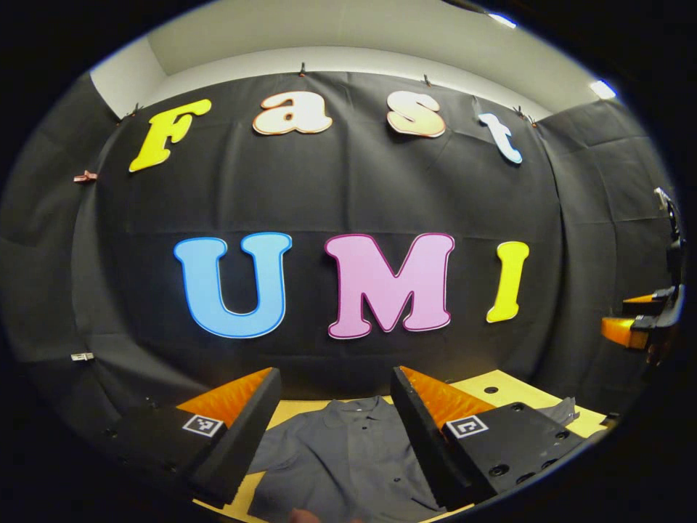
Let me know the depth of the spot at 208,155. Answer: 21.0 in.
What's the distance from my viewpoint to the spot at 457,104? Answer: 24.6 in.
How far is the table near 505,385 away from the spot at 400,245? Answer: 28.2 in.
